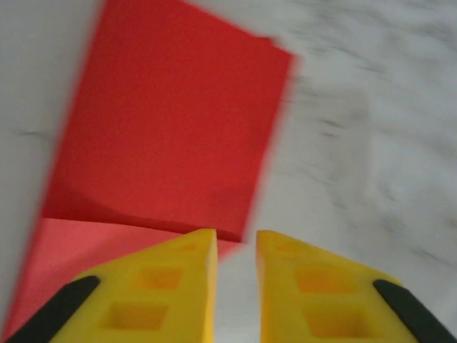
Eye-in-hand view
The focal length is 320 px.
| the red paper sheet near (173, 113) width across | 9.2 centimeters |
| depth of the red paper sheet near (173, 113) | 15.0 centimeters |
